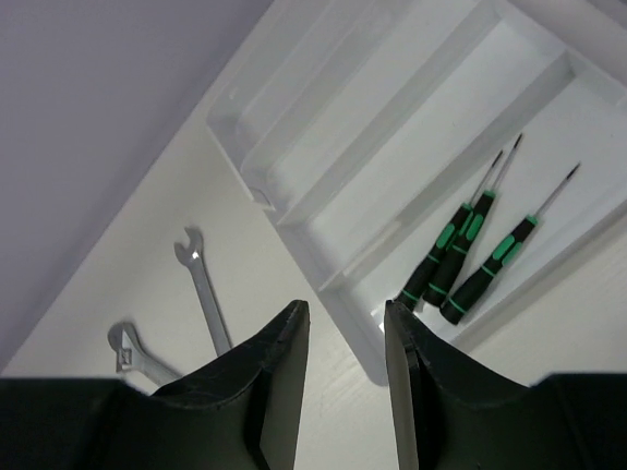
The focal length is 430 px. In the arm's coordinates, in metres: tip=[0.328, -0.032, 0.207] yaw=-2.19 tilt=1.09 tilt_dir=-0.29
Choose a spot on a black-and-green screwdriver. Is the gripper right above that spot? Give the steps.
Black-and-green screwdriver: at (418, 281)
Going straight down, the gripper lands at: (490, 310)
Gap right in the picture ~ -0.055 m
Gap up in the picture ~ 0.024 m
Picture right, in the arm's axes = (cos(yaw), sin(yaw)) = (cos(-2.19), sin(-2.19)) = (-0.580, -0.814)
Picture up, in the arm's axes = (-sin(yaw), cos(yaw)) = (0.814, -0.580)
Move = gap right * picture right + gap up * picture up = -0.055 * (-0.580, -0.814) + 0.024 * (0.814, -0.580) = (0.051, 0.031) m
Target = tip + move = (0.328, -0.032) + (0.051, 0.031) = (0.379, -0.001) m
Distance to move = sqrt(0.051**2 + 0.031**2) = 0.060 m
Lined up (within 0.02 m)? 0.060 >= 0.02, so no
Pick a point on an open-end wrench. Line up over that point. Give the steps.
Open-end wrench: at (190, 256)
Going straight down, the gripper lands at: (490, 310)
Gap right in the picture ~ -0.351 m
Gap up in the picture ~ 0.065 m
Picture right, in the arm's axes = (cos(yaw), sin(yaw)) = (cos(-2.19), sin(-2.19)) = (-0.580, -0.814)
Picture up, in the arm's axes = (-sin(yaw), cos(yaw)) = (0.814, -0.580)
Move = gap right * picture right + gap up * picture up = -0.351 * (-0.580, -0.814) + 0.065 * (0.814, -0.580) = (0.256, 0.248) m
Target = tip + move = (0.328, -0.032) + (0.256, 0.248) = (0.584, 0.216) m
Distance to move = sqrt(0.256**2 + 0.248**2) = 0.356 m
Lined up to begin with (within 0.02 m)? 0.356 >= 0.02, so no
